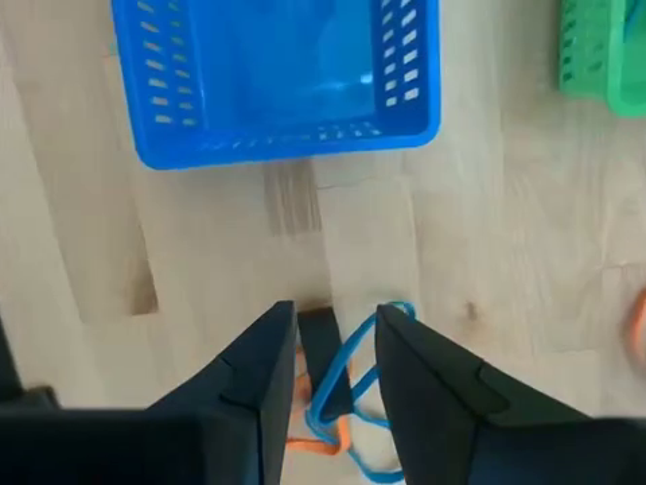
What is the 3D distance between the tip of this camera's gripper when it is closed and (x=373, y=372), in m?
0.144

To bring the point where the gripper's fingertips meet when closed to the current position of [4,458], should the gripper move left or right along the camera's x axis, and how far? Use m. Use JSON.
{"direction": "left", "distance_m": 0.030}

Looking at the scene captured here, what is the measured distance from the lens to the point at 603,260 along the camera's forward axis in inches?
9.14

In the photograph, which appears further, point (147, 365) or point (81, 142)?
point (147, 365)

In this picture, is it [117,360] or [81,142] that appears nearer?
[81,142]

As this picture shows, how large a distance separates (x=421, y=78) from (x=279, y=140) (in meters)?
0.060

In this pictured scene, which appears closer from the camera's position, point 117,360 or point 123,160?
point 123,160

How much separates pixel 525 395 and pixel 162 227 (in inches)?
7.78

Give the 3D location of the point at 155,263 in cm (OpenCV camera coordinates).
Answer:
(-8.9, 1.1, 22.8)

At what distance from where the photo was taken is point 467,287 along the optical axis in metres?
0.234

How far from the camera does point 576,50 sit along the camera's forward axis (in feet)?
0.637

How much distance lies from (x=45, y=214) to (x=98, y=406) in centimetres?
11.3

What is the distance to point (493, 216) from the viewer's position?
0.226 m

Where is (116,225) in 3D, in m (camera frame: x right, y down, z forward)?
(-0.108, -0.009, 0.223)

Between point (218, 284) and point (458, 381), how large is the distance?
0.180 metres

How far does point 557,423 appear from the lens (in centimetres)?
4.7

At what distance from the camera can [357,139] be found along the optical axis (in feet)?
0.534

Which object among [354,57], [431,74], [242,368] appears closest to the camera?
[242,368]

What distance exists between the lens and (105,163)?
21.7 cm

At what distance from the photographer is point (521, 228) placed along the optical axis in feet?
0.748

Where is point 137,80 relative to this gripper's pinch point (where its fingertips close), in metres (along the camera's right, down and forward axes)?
(-0.073, -0.079, 0.048)

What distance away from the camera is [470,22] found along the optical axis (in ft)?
0.680

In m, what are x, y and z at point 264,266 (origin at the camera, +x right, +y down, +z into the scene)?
(-0.031, 0.012, 0.230)

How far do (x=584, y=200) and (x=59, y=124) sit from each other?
26.7 cm

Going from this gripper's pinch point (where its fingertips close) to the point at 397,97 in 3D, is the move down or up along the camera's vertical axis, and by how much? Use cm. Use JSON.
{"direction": "up", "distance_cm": 8.0}

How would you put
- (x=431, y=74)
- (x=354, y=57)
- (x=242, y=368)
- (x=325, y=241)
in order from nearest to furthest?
(x=242, y=368) → (x=431, y=74) → (x=354, y=57) → (x=325, y=241)

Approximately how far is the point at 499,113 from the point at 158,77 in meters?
0.158
